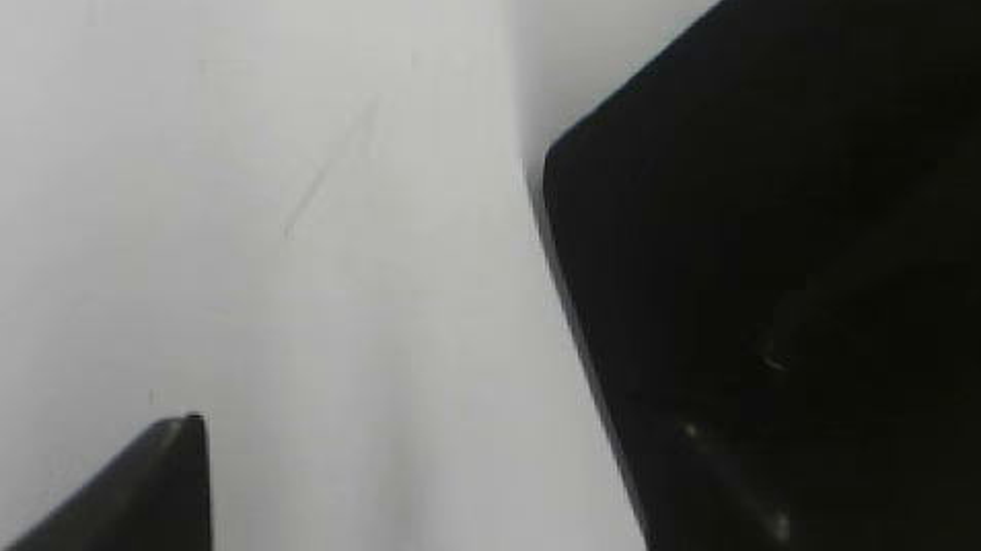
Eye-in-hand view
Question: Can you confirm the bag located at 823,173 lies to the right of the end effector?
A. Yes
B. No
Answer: A

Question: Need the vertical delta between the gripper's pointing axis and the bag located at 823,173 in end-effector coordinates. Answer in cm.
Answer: 1.4 centimeters up.

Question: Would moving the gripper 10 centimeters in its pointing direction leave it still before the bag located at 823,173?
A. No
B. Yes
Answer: A

